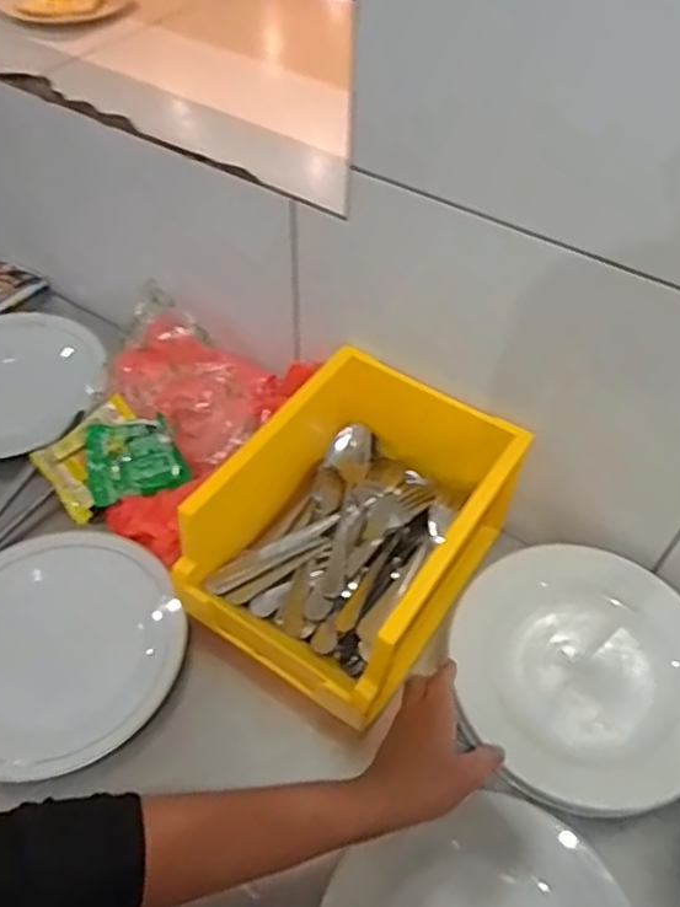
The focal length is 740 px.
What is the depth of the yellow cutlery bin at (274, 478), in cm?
65.8
